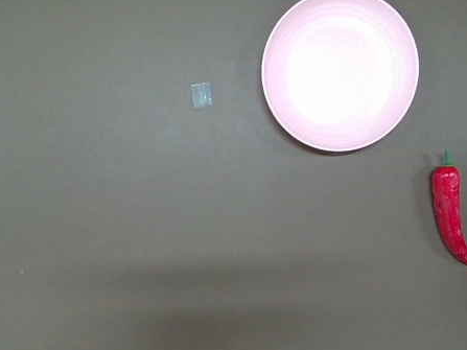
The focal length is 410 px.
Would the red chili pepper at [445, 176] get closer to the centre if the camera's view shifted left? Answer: no
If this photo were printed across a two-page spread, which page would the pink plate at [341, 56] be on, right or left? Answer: right
